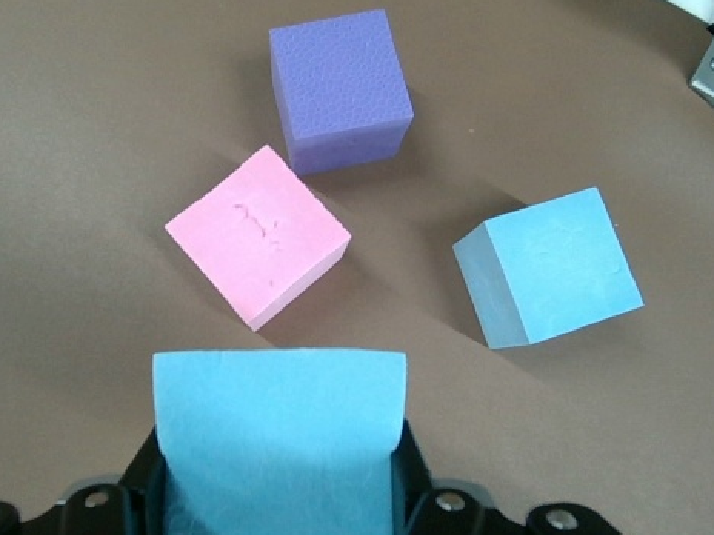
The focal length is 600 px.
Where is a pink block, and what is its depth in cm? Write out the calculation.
Location: (260, 235)
Edges: (210, 279), (312, 192)
Size in pixels = √((312 − 210)² + (279 − 192)²) = 134 px
Actual size ≈ 6.2 cm
Distance = focal length × actual size / size in pixels = 600 × 6.2 / 134 = 27.8 cm
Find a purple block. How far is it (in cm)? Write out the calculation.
Location: (342, 97)
Edges: (327, 20), (356, 163)
Size in pixels = √((356 − 327)² + (163 − 20)²) = 146 px
Actual size ≈ 7.7 cm
Distance = focal length × actual size / size in pixels = 600 × 7.7 / 146 = 31.6 cm
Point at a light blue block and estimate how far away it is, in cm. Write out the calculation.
Location: (543, 266)
Edges: (471, 295), (619, 244)
Size in pixels = √((619 − 471)² + (295 − 244)²) = 157 px
Actual size ≈ 7.8 cm
Distance = focal length × actual size / size in pixels = 600 × 7.8 / 157 = 29.8 cm
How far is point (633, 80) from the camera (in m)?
0.363
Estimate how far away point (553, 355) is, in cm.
32.8
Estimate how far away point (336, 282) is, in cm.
33.2
